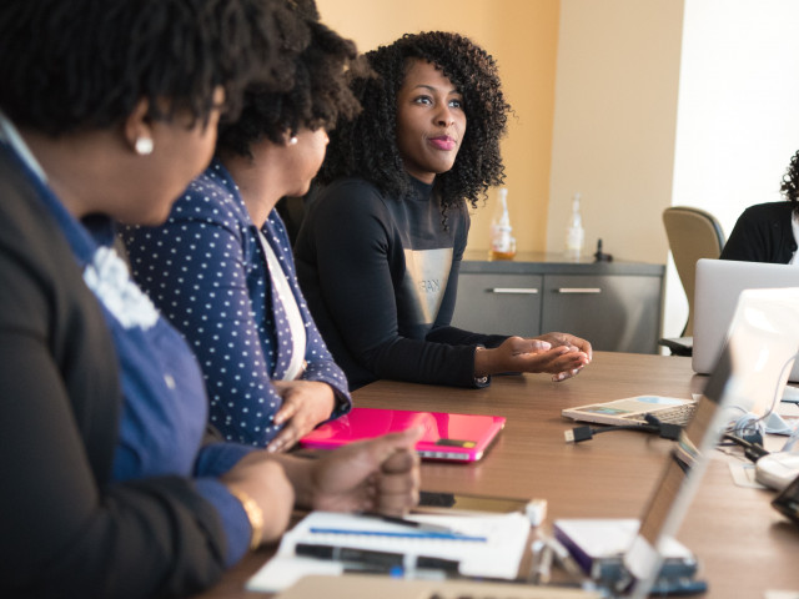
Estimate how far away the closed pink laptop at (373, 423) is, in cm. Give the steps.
Edge pixels: (316, 429), (495, 440)
Actual size across the line of sight ≈ 27.5 cm
Apparent size = √((495 - 316)² + (440 - 429)²) = 179 px
Focal length ≈ 940 px
Depth = focal length × actual size / apparent size = 940 × 27.5 / 179 = 144.4 cm
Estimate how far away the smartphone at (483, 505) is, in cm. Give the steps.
Edge pixels: (419, 503), (546, 513)
Actual size across the line of sight ≈ 14.5 cm
Apparent size = √((546 - 419)² + (513 - 503)²) = 127 px
Depth = focal length × actual size / apparent size = 940 × 14.5 / 127 = 107.3 cm
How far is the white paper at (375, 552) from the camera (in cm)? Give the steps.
Edge pixels: (275, 554), (528, 540)
Actual size across the line of sight ≈ 25.1 cm
Apparent size = √((528 - 275)² + (554 - 540)²) = 253 px
Depth = focal length × actual size / apparent size = 940 × 25.1 / 253 = 93.3 cm
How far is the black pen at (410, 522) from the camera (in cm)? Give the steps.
Edge pixels: (360, 513), (452, 532)
Actual size across the line of sight ≈ 9.8 cm
Apparent size = √((452 - 360)² + (532 - 513)²) = 94 px
Depth = focal length × actual size / apparent size = 940 × 9.8 / 94 = 98.0 cm
